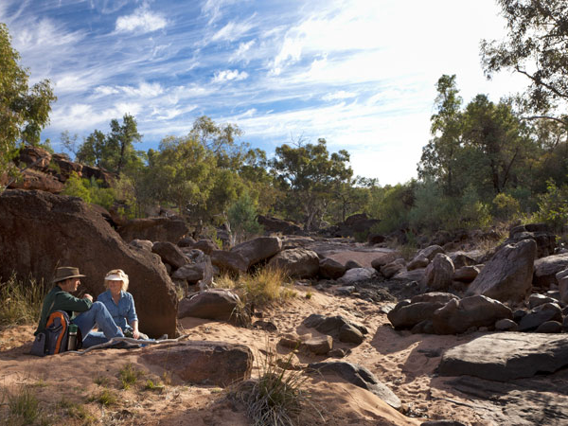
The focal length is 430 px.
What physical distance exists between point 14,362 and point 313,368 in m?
3.27

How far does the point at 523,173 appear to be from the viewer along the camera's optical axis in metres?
27.7

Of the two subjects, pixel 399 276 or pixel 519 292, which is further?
pixel 399 276

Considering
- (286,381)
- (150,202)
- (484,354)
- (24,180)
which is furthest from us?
(150,202)

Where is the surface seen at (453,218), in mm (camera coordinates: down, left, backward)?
(280, -9047, -23041)

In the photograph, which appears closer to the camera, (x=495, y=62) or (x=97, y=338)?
(x=97, y=338)

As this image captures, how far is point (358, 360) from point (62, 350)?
4.48 metres

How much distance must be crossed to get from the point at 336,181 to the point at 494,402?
43.0 m

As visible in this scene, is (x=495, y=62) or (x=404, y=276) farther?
(x=495, y=62)

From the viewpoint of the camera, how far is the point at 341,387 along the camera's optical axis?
176 inches

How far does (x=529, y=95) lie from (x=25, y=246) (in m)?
19.5

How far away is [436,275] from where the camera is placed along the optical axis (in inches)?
477

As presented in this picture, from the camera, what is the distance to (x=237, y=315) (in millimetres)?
8470

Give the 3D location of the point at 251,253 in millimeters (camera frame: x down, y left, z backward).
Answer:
(1295, 1058, -13711)

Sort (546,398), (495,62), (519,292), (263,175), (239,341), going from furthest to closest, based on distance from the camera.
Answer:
(263,175) > (495,62) > (519,292) > (239,341) > (546,398)

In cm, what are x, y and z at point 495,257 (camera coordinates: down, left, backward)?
(105, -504, -1033)

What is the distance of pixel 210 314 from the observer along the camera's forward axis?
8.46 metres

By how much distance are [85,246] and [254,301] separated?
165 inches

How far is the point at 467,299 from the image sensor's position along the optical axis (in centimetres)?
790

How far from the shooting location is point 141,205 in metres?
28.8

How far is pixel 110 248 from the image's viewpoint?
6.56 m

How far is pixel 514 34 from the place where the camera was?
52.5 ft

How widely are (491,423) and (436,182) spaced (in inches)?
1112
